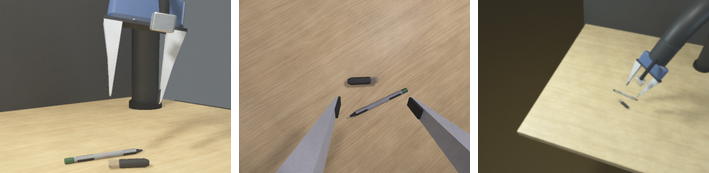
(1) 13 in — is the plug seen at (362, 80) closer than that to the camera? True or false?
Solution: True
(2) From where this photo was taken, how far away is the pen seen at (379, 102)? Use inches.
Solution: ~7.2 in
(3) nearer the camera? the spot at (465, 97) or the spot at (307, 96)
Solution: The spot at (307, 96)
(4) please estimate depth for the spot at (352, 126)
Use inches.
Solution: ~7.3 in
